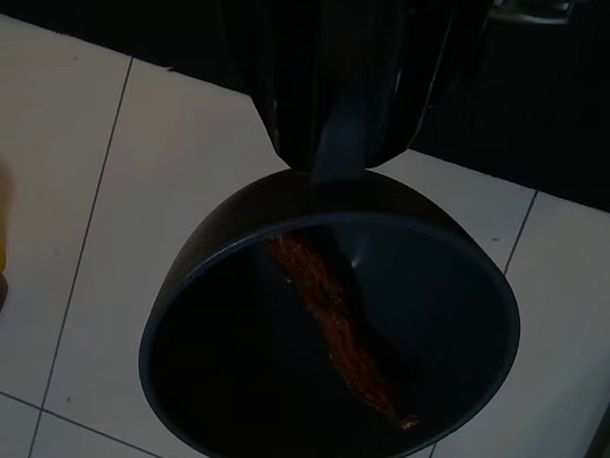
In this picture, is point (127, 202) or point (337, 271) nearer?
point (337, 271)

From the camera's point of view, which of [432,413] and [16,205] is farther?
[16,205]

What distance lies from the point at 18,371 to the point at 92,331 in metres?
0.148

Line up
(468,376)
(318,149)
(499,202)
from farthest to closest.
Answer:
(499,202)
(468,376)
(318,149)

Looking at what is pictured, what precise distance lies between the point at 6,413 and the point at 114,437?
18.2cm

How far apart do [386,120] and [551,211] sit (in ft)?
2.226

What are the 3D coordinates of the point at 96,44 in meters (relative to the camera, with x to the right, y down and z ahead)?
(-0.293, -0.260, 0.678)

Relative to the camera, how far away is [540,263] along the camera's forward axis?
69.4cm

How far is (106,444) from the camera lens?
2.555 ft

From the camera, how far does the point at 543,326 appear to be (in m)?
0.710

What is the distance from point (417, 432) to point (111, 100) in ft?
2.135

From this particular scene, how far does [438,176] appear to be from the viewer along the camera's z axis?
68.6 centimetres

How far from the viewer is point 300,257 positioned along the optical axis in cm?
16.7

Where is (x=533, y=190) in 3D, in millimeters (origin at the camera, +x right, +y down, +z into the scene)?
(310, -53, 676)

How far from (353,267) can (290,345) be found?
4.0 centimetres

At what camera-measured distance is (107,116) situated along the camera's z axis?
69.4 cm

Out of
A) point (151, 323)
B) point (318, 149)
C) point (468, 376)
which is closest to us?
point (318, 149)

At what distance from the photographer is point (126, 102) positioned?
68.8cm

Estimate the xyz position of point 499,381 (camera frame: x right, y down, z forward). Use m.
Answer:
(0.059, 0.046, 0.152)

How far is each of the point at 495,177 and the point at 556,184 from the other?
8.0cm

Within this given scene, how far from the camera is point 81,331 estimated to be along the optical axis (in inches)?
29.70

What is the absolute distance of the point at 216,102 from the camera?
678mm
